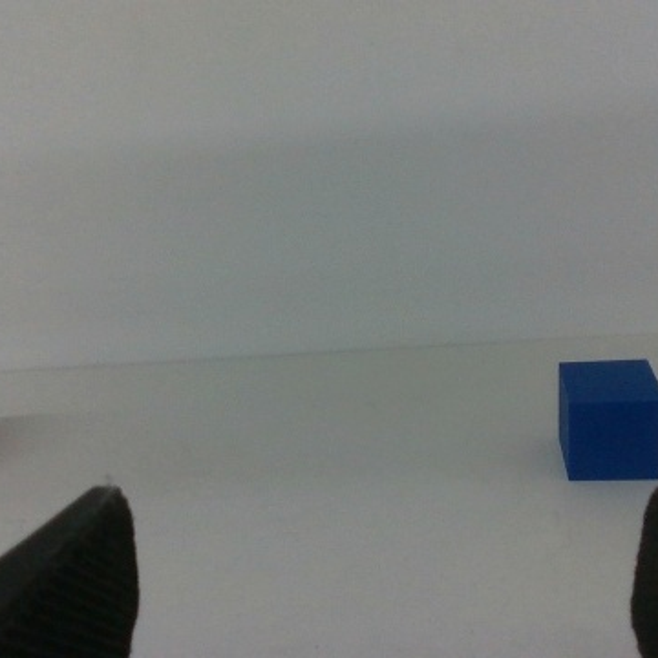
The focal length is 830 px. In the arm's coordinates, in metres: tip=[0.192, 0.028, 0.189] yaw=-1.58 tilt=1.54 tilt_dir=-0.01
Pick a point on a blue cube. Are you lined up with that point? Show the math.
Blue cube: at (611, 419)
Spot straight below the gripper: below the picture
Gap right in the picture: about 0.128 m
Gap up in the picture: about 0.297 m
Picture right, in the arm's axes = (cos(yaw), sin(yaw)) = (cos(-1.58), sin(-1.58)) = (-0.009, -1.000)
Picture up, in the arm's axes = (-sin(yaw), cos(yaw)) = (1.000, -0.009)
Move = gap right * picture right + gap up * picture up = 0.128 * (-0.009, -1.000) + 0.297 * (1.000, -0.009) = (0.296, -0.131) m
New position = tip + move = (0.192, 0.028) + (0.296, -0.131) = (0.488, -0.103) m
Distance to move = sqrt(0.296^2 + (-0.131)^2) = 0.324 m
Lined up (within 0.02 m)? 0.324 >= 0.02, so no
